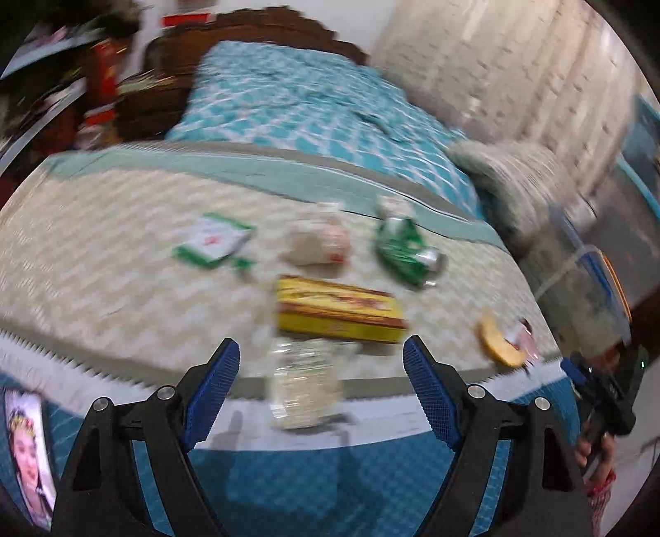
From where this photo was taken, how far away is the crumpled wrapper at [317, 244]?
10.6 inches.
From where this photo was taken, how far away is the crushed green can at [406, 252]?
12.5 inches.
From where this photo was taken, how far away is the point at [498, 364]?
11.3 inches.
